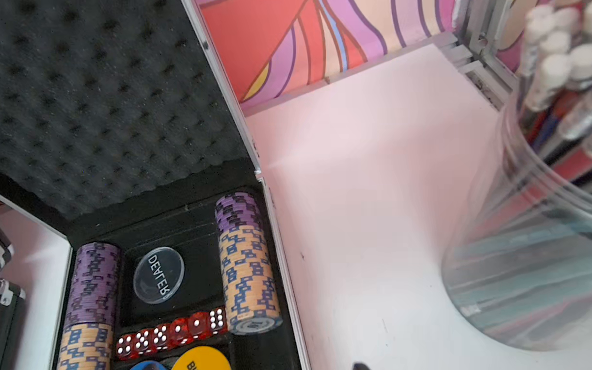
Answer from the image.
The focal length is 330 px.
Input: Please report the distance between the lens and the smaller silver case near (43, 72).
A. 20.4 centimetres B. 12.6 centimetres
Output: A. 20.4 centimetres
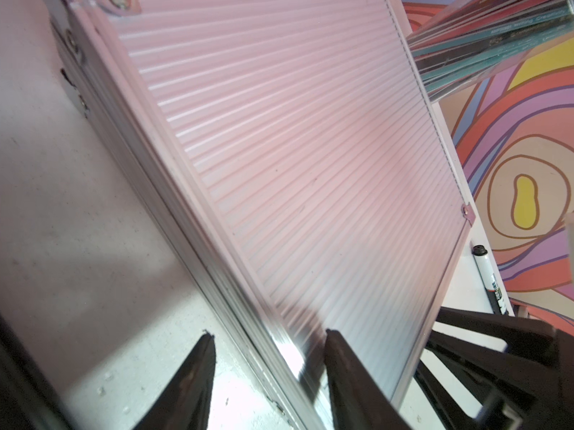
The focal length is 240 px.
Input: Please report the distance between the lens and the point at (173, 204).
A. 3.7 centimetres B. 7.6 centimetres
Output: B. 7.6 centimetres
